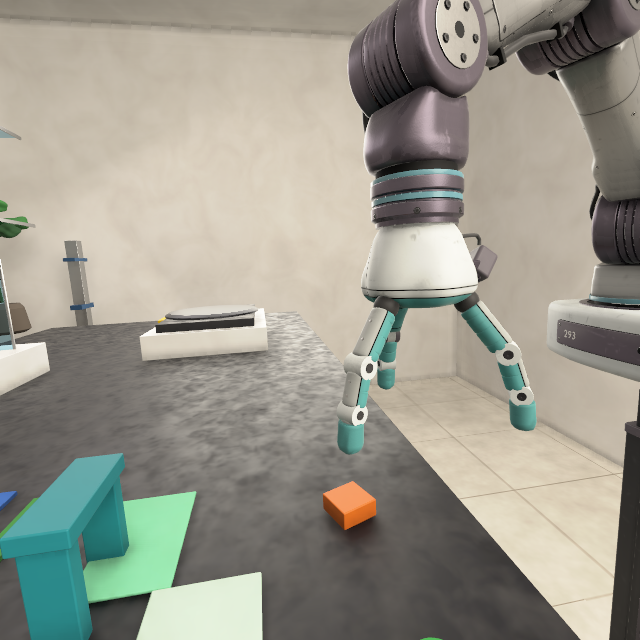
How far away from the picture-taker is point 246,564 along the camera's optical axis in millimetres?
444

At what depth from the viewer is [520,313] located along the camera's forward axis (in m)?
2.772

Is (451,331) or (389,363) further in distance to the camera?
(451,331)

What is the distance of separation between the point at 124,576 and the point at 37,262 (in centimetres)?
337.9

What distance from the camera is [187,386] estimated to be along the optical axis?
113.0cm

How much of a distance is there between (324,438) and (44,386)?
1.010 meters

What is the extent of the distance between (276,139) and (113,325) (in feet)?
6.551

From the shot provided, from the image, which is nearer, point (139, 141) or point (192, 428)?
point (192, 428)

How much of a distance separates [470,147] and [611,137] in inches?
130.11

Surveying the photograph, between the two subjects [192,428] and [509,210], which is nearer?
[192,428]

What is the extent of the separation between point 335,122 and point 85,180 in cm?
212.1

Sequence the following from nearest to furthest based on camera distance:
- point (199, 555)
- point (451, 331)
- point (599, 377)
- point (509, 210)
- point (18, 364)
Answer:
point (199, 555)
point (18, 364)
point (599, 377)
point (509, 210)
point (451, 331)

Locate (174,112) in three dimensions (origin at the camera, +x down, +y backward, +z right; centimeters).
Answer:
(-168.7, -300.2, -118.3)

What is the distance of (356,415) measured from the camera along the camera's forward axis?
0.217m

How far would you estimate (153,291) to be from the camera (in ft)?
10.404

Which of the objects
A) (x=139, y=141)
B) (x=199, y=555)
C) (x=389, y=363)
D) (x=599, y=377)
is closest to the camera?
(x=389, y=363)

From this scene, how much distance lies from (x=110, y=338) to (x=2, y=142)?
2115 mm

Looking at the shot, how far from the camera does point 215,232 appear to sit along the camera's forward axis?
3.186m

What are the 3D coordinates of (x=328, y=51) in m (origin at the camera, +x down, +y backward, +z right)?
(-2.275, -3.129, 0.072)

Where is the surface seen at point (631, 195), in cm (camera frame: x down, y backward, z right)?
(-15.2, -45.1, 38.0)

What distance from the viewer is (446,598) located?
1.270 ft

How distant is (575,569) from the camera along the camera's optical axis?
1.412 m

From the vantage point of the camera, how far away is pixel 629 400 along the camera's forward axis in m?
1.986
